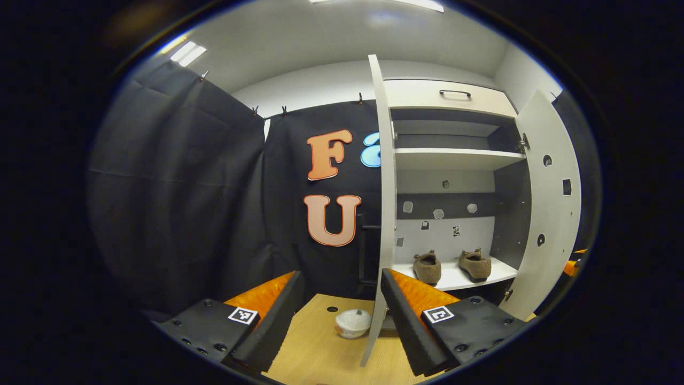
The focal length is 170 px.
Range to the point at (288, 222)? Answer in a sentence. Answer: The camera's distance to the point at (288, 222) comes out to 1.007 metres.
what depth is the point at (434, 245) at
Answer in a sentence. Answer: From the lens, the point at (434, 245) is about 0.661 metres away.
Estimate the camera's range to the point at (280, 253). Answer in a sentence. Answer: From the viewpoint of this photo, the point at (280, 253) is 0.954 metres away.
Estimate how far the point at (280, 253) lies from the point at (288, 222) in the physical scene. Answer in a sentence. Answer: The point at (288, 222) and the point at (280, 253) sit about 0.231 metres from each other.
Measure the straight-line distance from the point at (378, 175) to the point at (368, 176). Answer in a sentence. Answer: In the real scene, the point at (378, 175) and the point at (368, 176) are separated by 0.048 metres, point to point.
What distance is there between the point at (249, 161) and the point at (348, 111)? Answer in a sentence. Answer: Measured point to point, the point at (249, 161) and the point at (348, 111) are 0.728 metres apart.
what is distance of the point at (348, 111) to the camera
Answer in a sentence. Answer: From where the picture was taken, the point at (348, 111) is about 0.997 metres away.
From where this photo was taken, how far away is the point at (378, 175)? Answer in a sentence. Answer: The z-distance from the camera to the point at (378, 175) is 0.856 metres.
